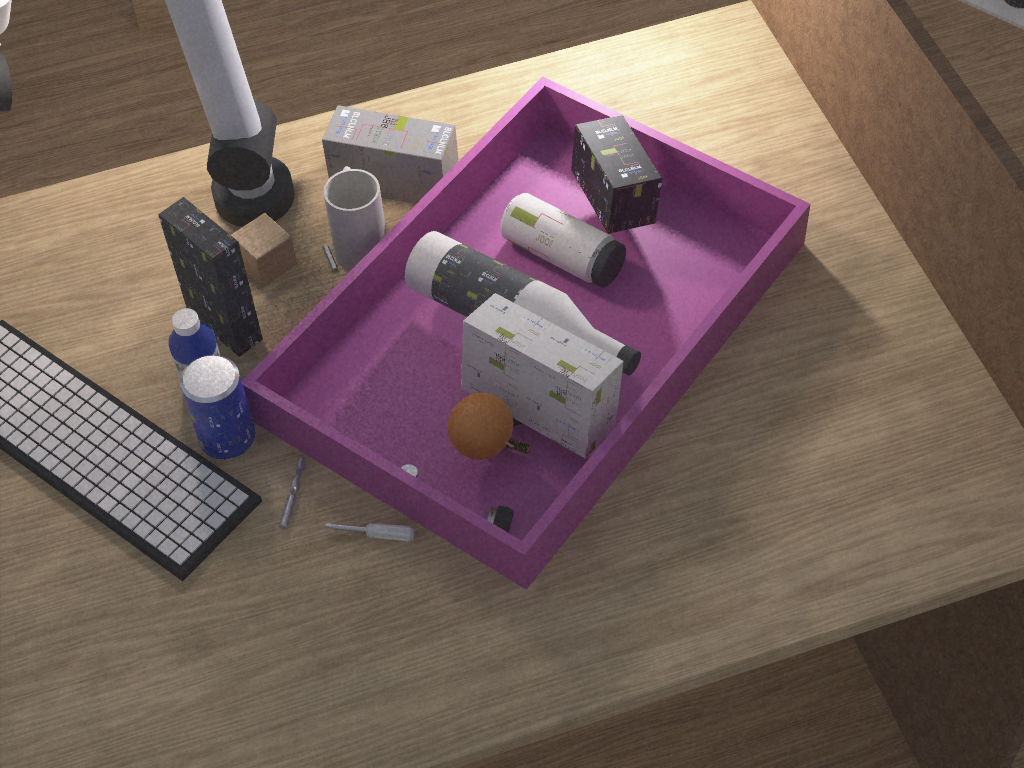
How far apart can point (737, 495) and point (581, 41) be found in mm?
1918

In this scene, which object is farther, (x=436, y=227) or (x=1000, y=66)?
(x=1000, y=66)

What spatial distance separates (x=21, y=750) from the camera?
5.850 ft

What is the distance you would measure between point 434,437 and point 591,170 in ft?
1.281

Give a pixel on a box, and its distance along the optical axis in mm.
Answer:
(391, 150), 2144 mm

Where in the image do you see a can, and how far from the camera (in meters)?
[218,406], 1.901 meters

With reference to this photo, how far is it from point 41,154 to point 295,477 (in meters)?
1.803

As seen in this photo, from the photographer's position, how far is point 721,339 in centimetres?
204.4

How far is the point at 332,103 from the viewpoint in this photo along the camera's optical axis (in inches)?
140.38

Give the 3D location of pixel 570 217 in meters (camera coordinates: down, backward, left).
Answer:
(-0.205, -2.106, -0.072)

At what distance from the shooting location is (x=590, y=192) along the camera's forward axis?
2.125 meters

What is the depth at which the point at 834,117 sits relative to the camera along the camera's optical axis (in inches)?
88.54

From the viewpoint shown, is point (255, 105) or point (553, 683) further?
point (255, 105)

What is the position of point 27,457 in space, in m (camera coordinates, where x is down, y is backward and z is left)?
(0.085, -1.984, 0.561)

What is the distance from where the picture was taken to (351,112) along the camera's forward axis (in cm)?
218.6

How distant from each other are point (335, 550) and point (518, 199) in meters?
0.508

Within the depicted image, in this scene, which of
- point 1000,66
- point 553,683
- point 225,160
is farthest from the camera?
point 1000,66

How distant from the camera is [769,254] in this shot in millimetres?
2045

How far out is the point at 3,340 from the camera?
2.084m
